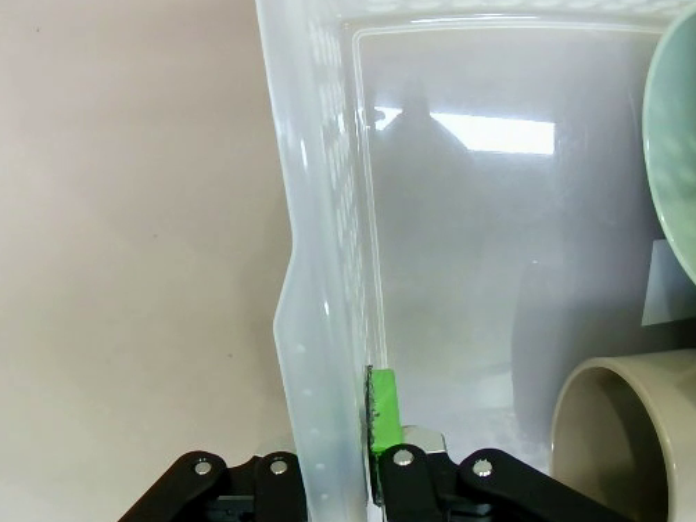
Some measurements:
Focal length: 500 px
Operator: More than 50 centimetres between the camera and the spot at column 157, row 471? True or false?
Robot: false
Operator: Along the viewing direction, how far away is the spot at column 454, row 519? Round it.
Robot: Depth: 10 centimetres.
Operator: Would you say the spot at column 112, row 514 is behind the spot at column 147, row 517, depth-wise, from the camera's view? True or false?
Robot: true
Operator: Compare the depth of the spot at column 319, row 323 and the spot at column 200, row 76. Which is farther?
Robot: The spot at column 200, row 76 is the more distant one.
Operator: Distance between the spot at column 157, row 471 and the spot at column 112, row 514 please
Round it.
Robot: It comes to 6 centimetres.
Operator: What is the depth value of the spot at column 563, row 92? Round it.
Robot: Its depth is about 15 centimetres.
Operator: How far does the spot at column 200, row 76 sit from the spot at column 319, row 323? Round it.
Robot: I'd say 10 centimetres.
